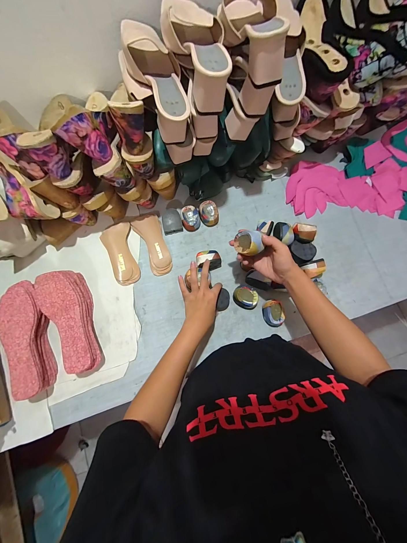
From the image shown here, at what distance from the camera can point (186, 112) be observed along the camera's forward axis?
36.9cm

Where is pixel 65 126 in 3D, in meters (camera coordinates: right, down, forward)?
(-0.222, -0.232, 0.353)

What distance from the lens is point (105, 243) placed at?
0.582 metres

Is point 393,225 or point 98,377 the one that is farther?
point 393,225

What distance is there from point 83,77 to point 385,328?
1.727 meters

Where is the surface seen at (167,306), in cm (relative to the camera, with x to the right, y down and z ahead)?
(-9.3, 8.9, 56.5)

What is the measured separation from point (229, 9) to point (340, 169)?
0.447 metres

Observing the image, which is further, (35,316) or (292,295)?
(35,316)

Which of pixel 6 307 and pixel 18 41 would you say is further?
pixel 6 307

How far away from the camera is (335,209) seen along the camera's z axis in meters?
0.606

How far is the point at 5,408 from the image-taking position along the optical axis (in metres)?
0.500

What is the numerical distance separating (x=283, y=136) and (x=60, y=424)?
33.49 inches

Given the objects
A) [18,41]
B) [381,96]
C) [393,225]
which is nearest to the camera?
[18,41]

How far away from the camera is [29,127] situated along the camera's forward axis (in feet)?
1.691

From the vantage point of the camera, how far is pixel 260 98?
0.398m

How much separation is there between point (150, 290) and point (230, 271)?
214 millimetres

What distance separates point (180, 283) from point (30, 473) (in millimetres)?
1348

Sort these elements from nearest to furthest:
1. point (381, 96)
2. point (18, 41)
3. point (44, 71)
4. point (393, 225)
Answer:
point (18, 41), point (44, 71), point (381, 96), point (393, 225)

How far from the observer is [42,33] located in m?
0.393

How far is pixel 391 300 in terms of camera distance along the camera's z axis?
54.9 centimetres

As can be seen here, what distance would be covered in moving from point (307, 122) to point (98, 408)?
80.9 centimetres

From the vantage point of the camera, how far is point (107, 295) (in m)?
0.569

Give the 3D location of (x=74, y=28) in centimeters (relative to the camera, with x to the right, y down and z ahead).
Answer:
(-23.7, -44.5, 40.2)
